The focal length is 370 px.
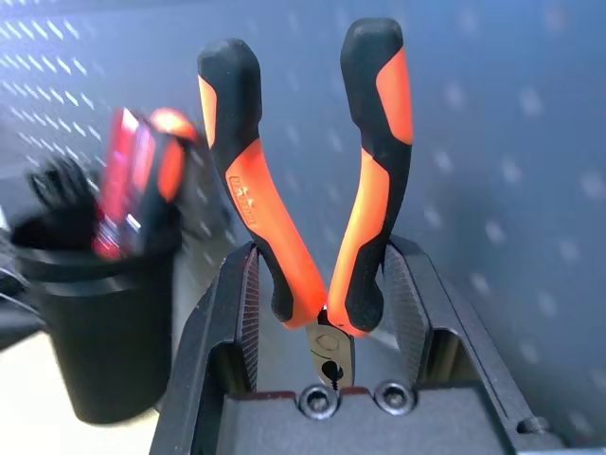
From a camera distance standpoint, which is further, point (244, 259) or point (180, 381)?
point (244, 259)

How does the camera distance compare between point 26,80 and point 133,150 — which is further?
point 26,80

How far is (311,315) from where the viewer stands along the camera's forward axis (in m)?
0.11

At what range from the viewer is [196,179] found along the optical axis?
24.3 cm

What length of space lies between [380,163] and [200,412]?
64 millimetres

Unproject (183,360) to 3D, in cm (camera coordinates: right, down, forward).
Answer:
(-2.2, 2.5, 7.0)

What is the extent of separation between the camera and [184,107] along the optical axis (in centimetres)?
24.6

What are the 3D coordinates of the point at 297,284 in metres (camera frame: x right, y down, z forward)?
(0.000, 0.016, 0.105)

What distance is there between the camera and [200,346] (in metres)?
0.07

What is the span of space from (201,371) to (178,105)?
0.721ft

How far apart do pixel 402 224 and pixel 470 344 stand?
12.6cm

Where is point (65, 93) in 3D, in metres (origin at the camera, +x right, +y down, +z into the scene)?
(-0.210, -0.121, 0.334)

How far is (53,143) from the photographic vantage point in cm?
38.5

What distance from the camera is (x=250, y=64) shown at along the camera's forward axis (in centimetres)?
8.5

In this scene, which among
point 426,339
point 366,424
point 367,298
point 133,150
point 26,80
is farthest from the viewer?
point 26,80

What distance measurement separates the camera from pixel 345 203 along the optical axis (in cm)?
20.4

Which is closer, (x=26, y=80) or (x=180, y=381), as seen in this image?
(x=180, y=381)

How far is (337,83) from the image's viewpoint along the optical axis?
18.0 centimetres

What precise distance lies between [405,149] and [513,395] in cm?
5.5

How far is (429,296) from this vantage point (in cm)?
8.3

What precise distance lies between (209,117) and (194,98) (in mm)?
164

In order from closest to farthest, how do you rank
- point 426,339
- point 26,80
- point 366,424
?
point 366,424 < point 426,339 < point 26,80

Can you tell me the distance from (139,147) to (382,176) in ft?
0.53
